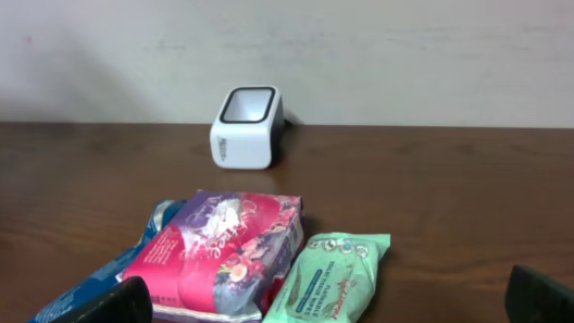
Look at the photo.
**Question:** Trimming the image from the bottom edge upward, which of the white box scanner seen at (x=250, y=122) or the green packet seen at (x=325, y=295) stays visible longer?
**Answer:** the white box scanner

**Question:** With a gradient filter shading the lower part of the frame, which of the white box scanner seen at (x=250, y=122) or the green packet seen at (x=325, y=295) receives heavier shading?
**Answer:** the green packet

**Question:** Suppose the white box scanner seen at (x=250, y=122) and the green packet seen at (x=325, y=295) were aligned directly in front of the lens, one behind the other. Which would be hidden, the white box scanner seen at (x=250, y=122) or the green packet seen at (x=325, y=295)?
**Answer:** the white box scanner

